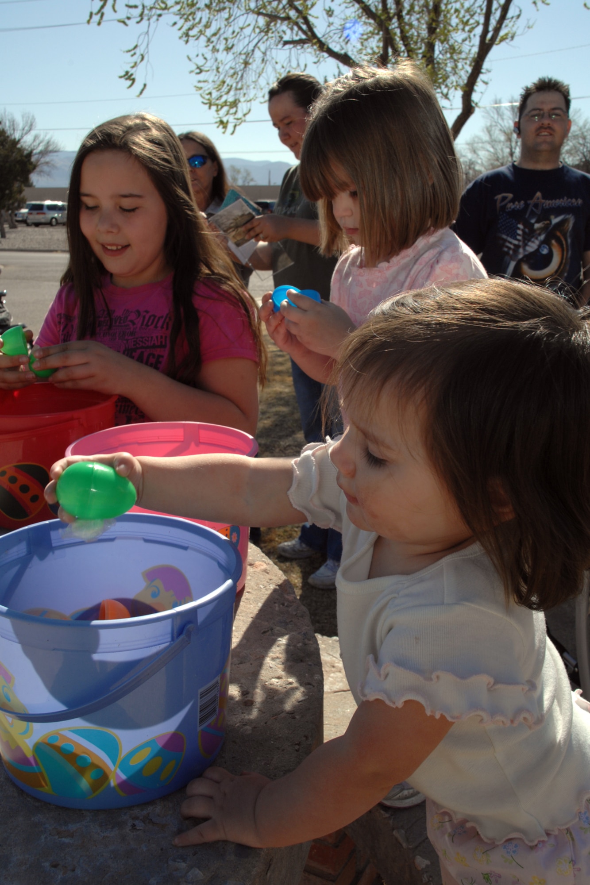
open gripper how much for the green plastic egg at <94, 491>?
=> 43mm.
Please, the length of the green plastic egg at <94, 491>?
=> 61mm.
